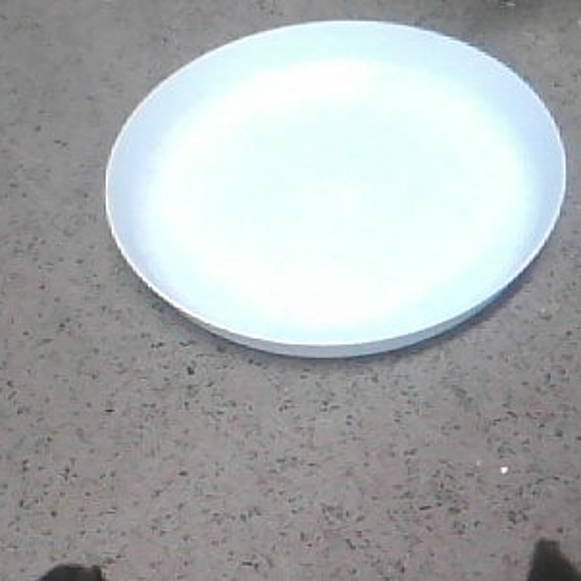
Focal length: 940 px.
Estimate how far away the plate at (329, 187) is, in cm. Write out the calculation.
Physical size ≈ 18.1 cm
Edge pixels: (106, 188), (562, 188)
Apparent size = 562 - 106 = 456 px
Depth = focal length * physical size / apparent size = 940 * 18.1 / 456 = 37.3 cm
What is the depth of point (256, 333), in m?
0.347
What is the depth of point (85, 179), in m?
0.413
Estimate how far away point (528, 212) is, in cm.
37.2
